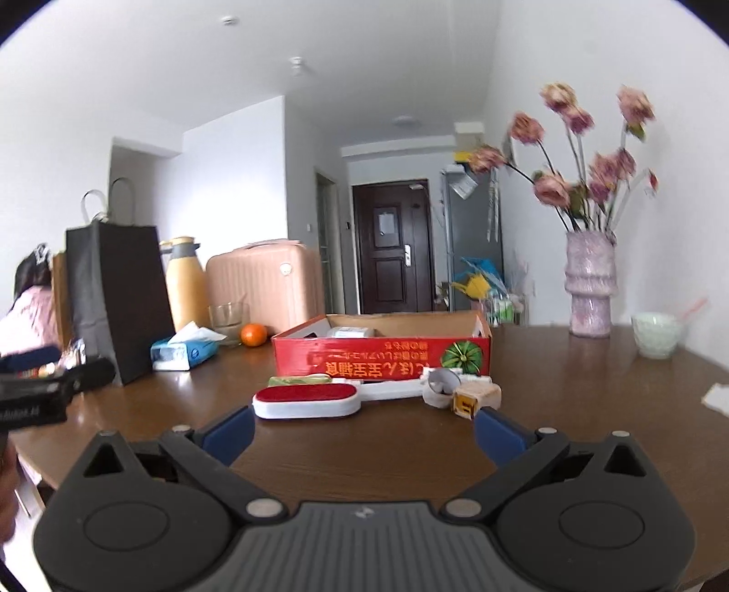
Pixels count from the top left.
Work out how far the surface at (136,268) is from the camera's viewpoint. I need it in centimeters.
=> Approximately 60 cm.
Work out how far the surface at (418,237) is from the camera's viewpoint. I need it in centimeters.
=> Approximately 485 cm.
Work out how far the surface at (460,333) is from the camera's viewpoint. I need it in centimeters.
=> Approximately 66 cm.
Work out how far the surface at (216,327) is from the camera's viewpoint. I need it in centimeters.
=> Approximately 80 cm.
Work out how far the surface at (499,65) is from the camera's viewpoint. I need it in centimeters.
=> Approximately 180 cm.
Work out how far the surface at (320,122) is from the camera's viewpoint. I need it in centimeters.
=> Approximately 353 cm.
